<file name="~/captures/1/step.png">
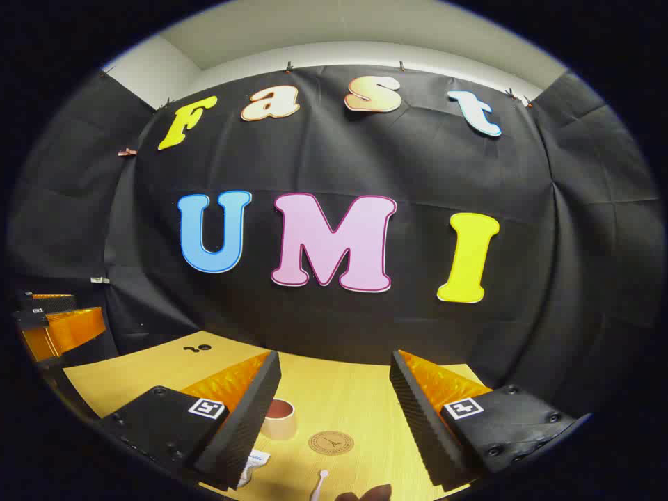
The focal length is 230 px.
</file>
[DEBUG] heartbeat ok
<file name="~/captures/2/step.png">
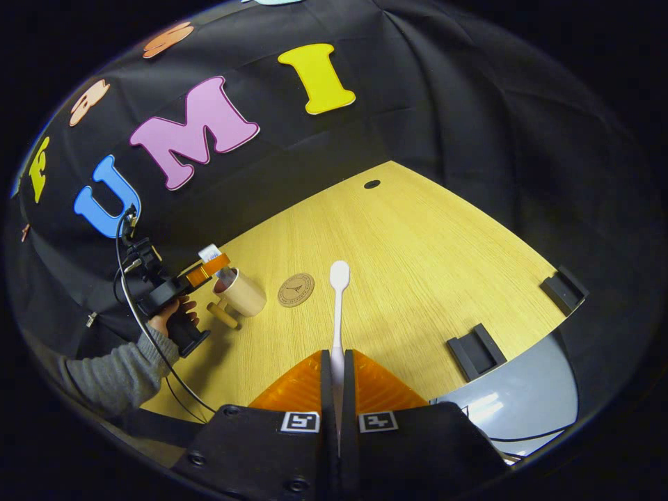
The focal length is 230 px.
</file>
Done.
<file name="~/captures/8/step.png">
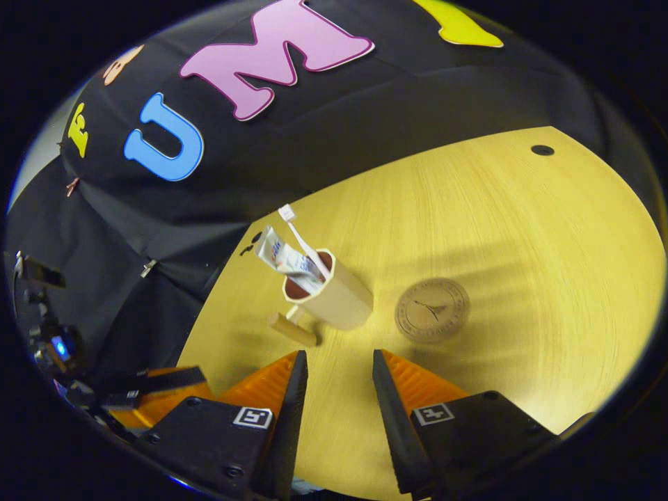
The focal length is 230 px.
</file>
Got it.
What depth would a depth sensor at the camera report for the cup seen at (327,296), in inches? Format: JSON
{"result_in": 8.9}
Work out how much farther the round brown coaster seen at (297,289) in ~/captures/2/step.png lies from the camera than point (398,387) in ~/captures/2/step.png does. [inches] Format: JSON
{"result_in": 14.0}
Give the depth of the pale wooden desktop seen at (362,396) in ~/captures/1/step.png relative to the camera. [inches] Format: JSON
{"result_in": 18.4}
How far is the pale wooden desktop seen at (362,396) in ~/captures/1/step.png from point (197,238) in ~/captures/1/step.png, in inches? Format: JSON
{"result_in": 30.8}
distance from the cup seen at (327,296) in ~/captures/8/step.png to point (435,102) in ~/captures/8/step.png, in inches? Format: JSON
{"result_in": 19.5}
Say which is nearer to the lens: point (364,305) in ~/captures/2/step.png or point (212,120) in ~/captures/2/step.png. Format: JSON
{"result": "point (364,305) in ~/captures/2/step.png"}
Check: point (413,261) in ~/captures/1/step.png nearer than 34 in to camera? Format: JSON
{"result": true}
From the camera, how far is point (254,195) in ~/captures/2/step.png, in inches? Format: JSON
{"result_in": 28.1}
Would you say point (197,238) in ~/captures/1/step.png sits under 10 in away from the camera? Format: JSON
{"result": false}
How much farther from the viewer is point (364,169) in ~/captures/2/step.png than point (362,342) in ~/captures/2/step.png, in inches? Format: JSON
{"result_in": 18.3}
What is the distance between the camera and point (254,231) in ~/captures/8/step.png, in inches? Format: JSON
{"result_in": 30.9}
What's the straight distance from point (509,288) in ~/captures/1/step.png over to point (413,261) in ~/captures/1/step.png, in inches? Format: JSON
{"result_in": 14.4}
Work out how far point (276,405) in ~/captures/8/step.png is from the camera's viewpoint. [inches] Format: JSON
{"result_in": 3.1}
